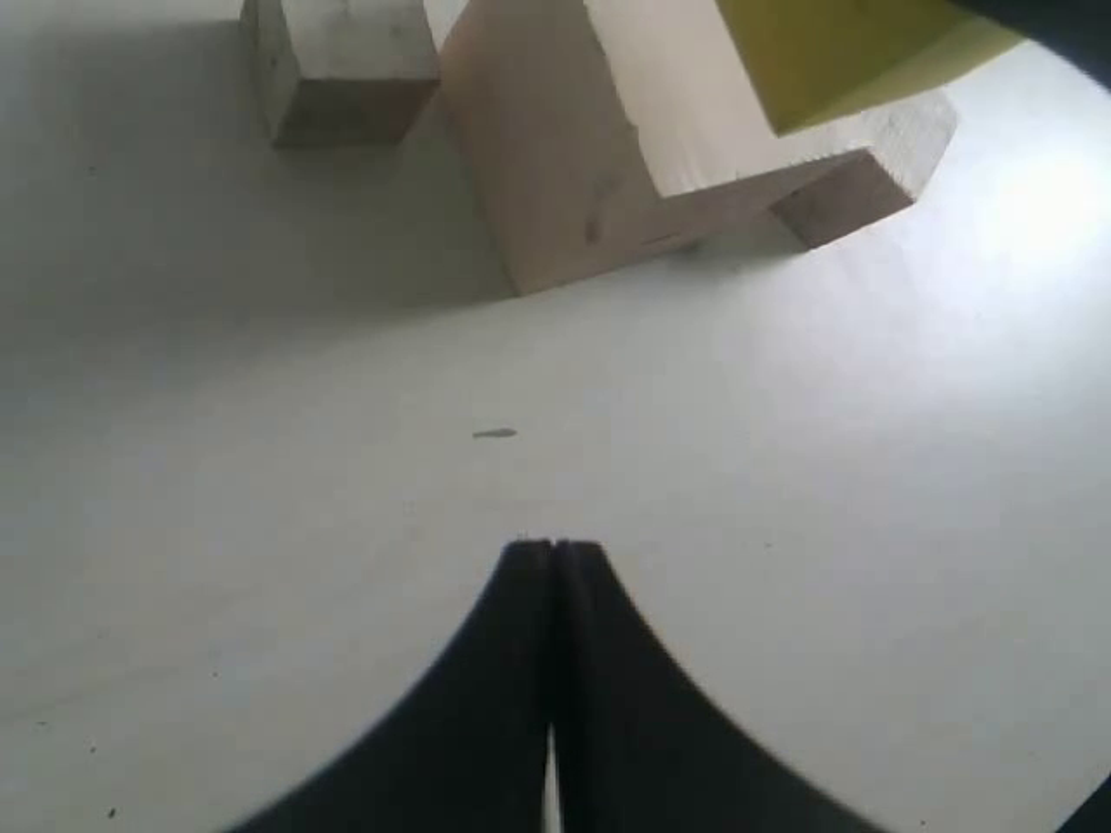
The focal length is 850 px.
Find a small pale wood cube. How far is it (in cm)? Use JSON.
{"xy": [344, 68], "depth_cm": 21.4}
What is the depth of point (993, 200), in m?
0.389
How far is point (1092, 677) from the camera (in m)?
0.352
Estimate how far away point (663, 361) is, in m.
0.287
